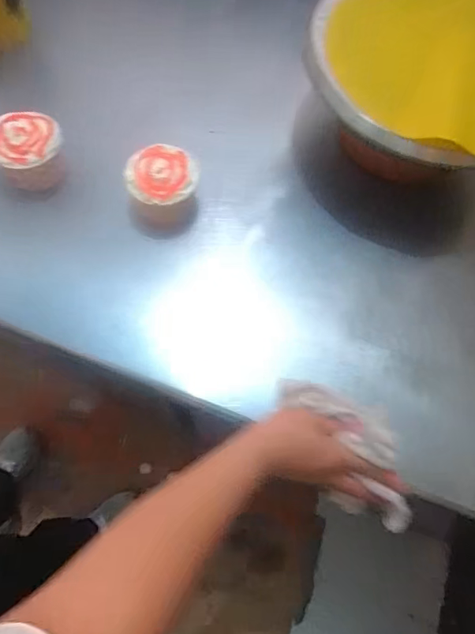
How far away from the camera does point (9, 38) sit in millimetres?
562

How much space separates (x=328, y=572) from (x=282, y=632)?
29.4cm

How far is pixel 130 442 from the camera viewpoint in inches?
48.24

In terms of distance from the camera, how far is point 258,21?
693 mm

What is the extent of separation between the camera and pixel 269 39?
70.2 centimetres

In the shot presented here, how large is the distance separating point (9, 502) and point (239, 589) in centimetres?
61.6

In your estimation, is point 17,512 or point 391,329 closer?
point 391,329

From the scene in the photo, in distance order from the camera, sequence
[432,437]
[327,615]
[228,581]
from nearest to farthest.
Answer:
[432,437] < [228,581] < [327,615]

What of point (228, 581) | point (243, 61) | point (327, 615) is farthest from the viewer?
point (327, 615)

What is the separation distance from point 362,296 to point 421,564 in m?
1.001

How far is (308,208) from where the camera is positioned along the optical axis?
541 mm

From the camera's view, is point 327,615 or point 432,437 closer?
point 432,437

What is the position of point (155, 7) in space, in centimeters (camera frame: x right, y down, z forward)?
(-13.7, -51.9, 70.8)

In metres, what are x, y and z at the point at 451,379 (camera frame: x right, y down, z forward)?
(0.227, 0.065, 0.473)

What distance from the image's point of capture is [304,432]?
0.414 metres

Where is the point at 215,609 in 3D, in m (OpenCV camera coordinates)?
(-0.052, 0.687, 1.072)

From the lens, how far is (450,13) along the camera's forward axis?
1.523 ft

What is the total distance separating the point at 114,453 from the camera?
1.215 m

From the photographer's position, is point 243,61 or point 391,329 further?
point 243,61

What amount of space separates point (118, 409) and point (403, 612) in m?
0.891

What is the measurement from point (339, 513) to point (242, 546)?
34.6cm

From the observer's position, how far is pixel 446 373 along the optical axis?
0.474m

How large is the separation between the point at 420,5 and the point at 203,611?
4.045 ft
